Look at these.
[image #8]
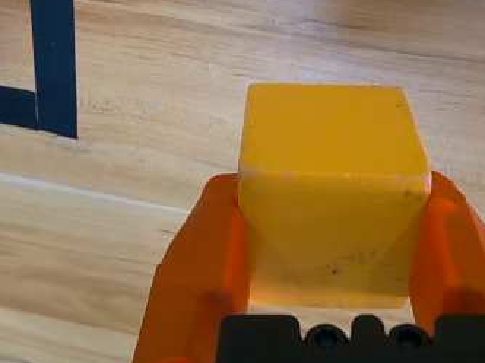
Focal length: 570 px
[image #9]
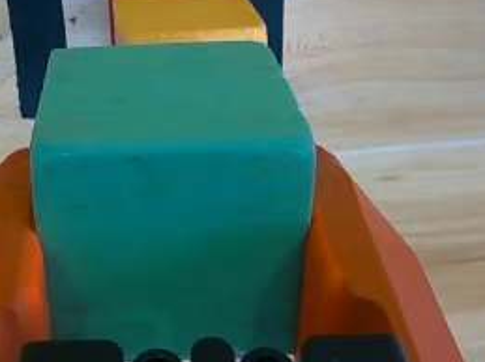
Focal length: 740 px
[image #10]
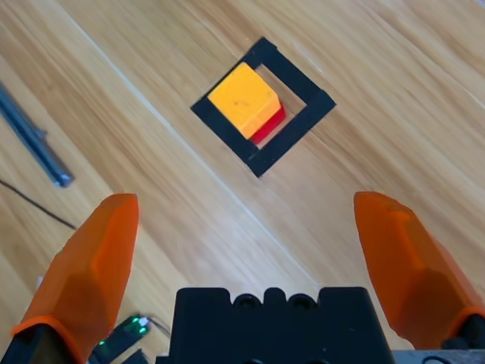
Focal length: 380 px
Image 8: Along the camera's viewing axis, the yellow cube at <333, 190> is 0.122 meters out.
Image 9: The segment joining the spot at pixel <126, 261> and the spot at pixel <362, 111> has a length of 0.208 meters.
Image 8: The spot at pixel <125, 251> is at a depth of 0.308 meters.
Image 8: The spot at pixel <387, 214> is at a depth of 0.124 meters.
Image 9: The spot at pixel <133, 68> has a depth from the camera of 0.120 meters.
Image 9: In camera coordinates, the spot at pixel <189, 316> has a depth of 0.118 meters.
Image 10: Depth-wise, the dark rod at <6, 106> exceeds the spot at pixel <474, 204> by 0.079 meters.
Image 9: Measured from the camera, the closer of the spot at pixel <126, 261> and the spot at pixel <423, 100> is the spot at pixel <126, 261>.
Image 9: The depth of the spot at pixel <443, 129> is 0.316 meters.
